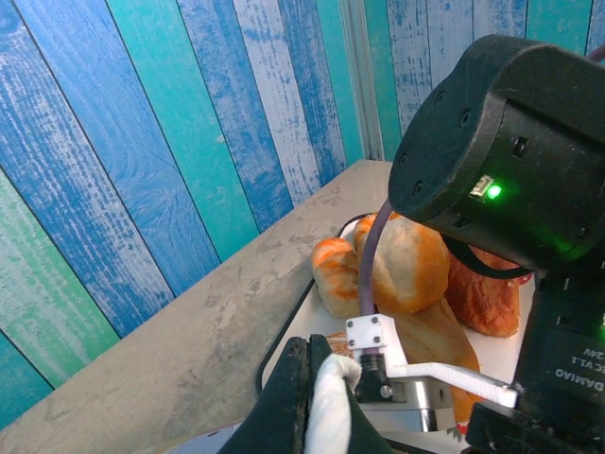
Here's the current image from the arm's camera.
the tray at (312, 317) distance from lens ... 45.1 cm
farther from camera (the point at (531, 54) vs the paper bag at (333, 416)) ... the point at (531, 54)
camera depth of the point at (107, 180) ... 48.1 cm
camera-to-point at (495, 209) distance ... 11.2 cm
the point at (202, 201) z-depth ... 59.0 cm
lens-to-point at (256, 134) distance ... 64.4 cm
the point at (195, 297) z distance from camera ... 55.3 cm
